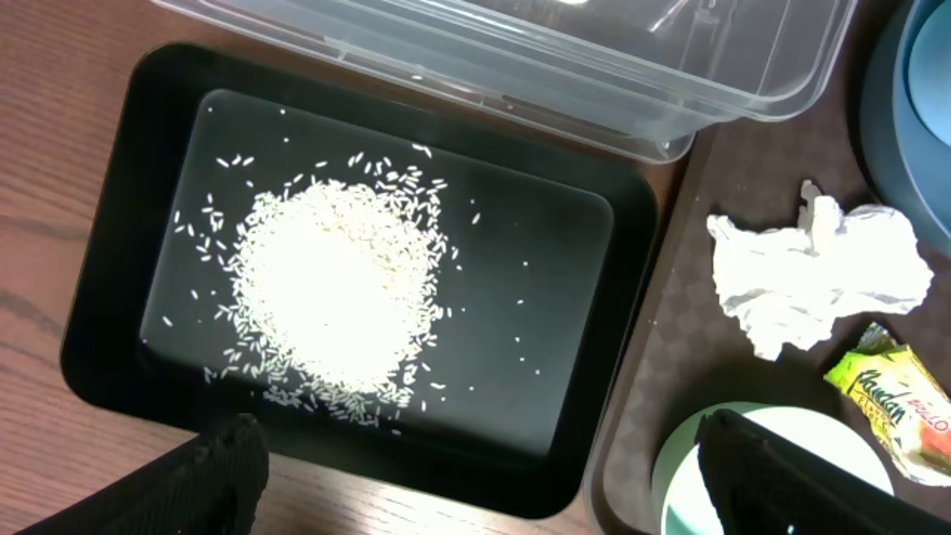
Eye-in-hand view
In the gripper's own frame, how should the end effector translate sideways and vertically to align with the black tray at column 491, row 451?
0.3 in right and 5.8 in down
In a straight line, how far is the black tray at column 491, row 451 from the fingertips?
approx 7.9 in
